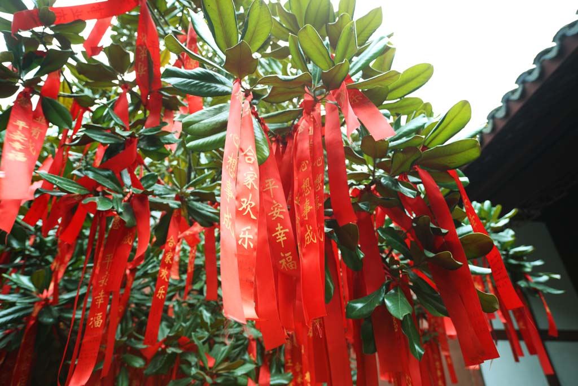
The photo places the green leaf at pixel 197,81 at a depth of 870mm.
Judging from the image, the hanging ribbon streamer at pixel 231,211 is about 397mm long.
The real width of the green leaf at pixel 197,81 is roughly 63mm.
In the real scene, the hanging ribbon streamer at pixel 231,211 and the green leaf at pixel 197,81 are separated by 379mm, point to point.
